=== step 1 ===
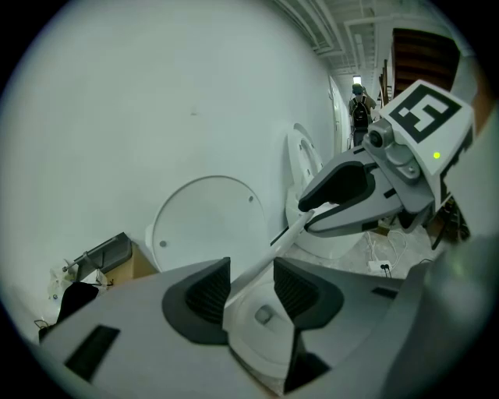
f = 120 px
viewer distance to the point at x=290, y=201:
90 cm
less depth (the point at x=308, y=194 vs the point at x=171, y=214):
The point at x=308, y=194
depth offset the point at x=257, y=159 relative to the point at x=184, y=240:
42 cm
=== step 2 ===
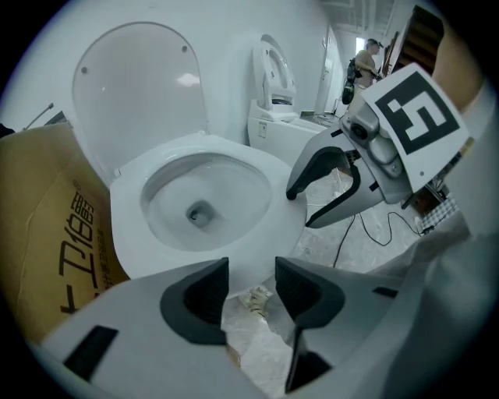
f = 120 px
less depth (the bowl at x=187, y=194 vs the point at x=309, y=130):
The bowl at x=187, y=194
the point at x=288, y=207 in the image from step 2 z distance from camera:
17 cm
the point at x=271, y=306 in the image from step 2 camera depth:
31 cm
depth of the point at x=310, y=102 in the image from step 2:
152 cm
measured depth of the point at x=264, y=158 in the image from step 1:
71 cm
